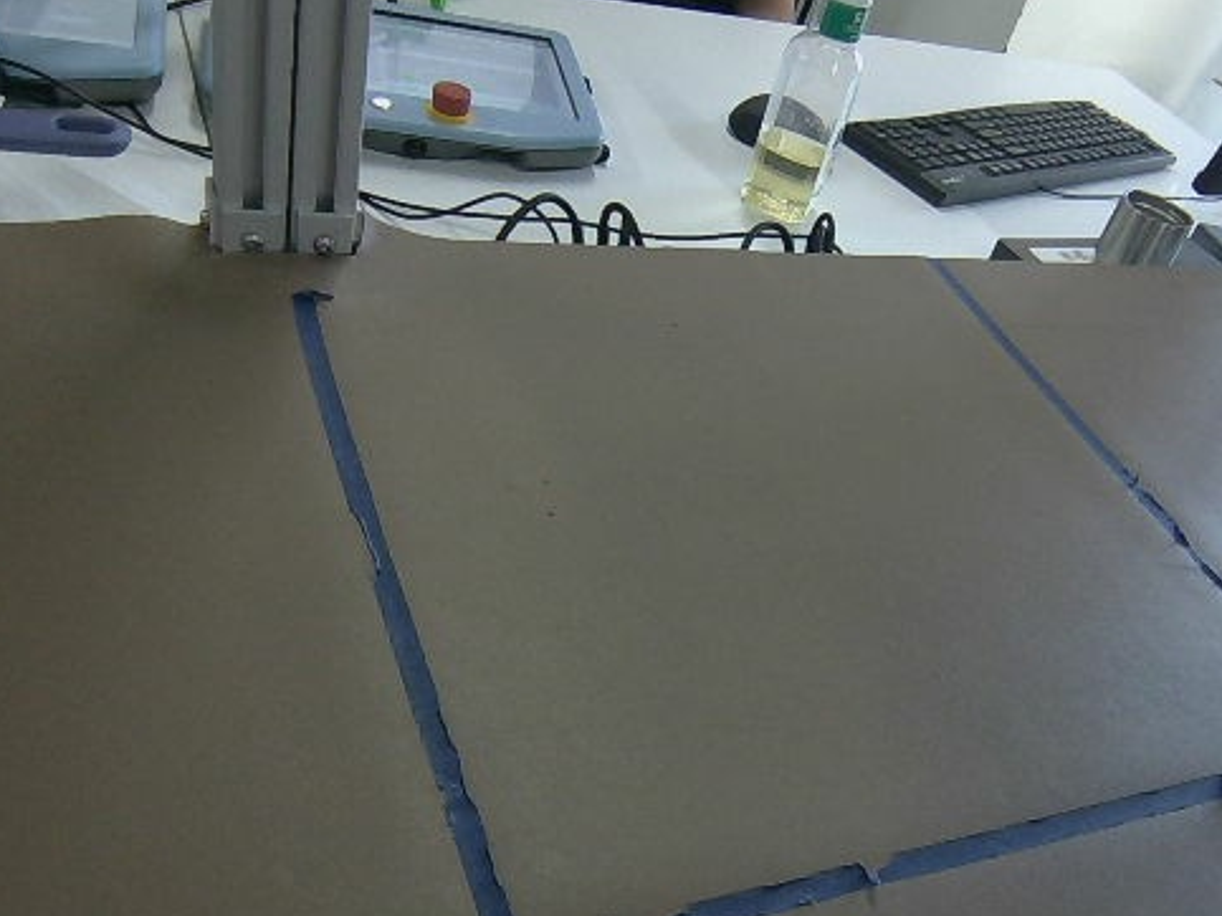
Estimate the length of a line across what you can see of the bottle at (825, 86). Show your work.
True span ~ 5.9 cm
Endpoints: (781, 72), (853, 96)
Span in pixels = sqrt((853 - 781)**2 + (96 - 72)**2) = 76 px
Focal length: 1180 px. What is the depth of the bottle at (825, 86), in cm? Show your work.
Distance = focal length * true span / span in pixels = 1180 * 5.9 / 76 = 91.6 cm
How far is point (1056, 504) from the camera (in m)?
0.590
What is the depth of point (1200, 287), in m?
0.846
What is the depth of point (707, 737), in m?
0.422
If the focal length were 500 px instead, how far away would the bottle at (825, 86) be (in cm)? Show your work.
Distance = focal length * true span / span in pixels = 500 * 5.9 / 76 = 38.8 cm
